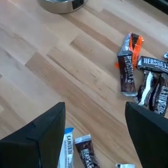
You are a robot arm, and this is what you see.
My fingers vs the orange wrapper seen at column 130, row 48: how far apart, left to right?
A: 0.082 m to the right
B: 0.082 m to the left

A

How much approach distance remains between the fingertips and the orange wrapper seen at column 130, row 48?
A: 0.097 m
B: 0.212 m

B

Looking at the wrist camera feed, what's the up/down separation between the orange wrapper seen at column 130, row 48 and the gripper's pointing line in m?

0.011 m up

